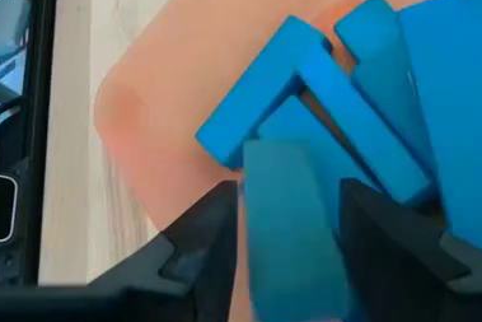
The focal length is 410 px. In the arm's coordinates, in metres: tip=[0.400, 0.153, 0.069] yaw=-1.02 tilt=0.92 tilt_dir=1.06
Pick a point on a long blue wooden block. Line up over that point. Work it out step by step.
Long blue wooden block: pixel (288, 236)
Spot straight below the gripper: (291, 203)
Error right in the picture ~ -0.001 m
Error up in the picture ~ -0.009 m
Picture right, in the arm's axes = (cos(yaw), sin(yaw)) = (cos(-1.02), sin(-1.02)) = (0.523, -0.852)
Picture up, in the arm's axes = (-sin(yaw), cos(yaw)) = (0.852, 0.523)
Move = error right * picture right + error up * picture up = -0.001 * (0.523, -0.852) + (-0.009) * (0.852, 0.523) = (-0.008, -0.004) m
Goal = tip + move = (0.400, 0.153) + (-0.008, -0.004) = (0.392, 0.149) m
Distance to move = sqrt((-0.008)**2 + (-0.004)**2) = 0.009 m
Lined up already (within 0.02 m)? 0.009 < 0.02, so yes
